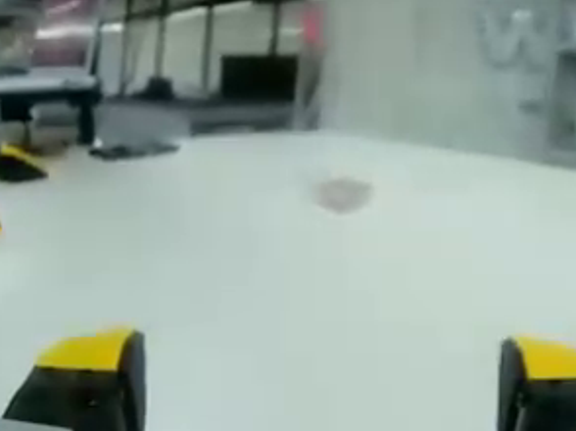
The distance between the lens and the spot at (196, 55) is 164.0 inches.
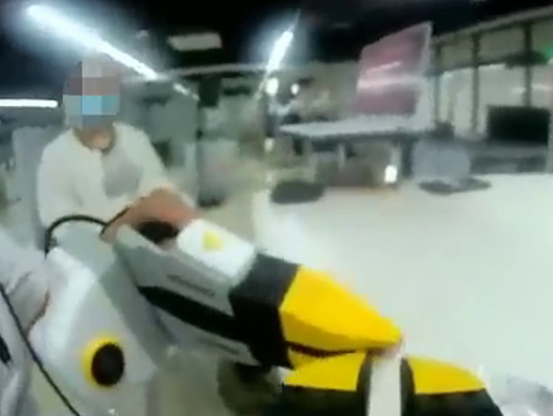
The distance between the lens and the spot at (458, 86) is 144.0 inches.
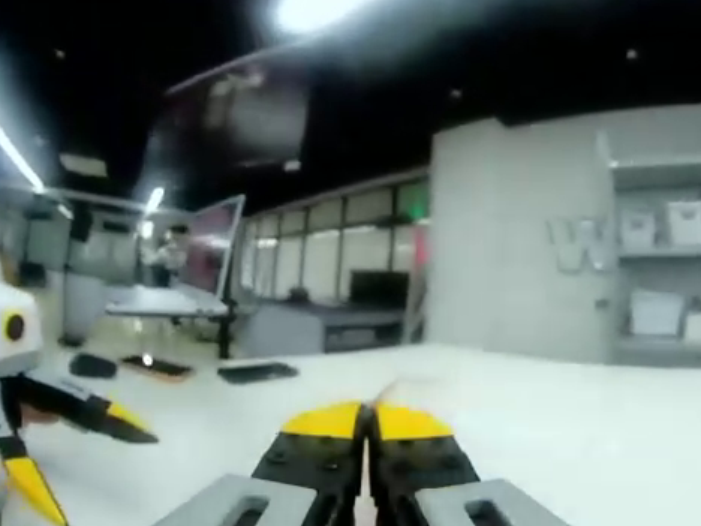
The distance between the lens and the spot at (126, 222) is 151.9 inches.
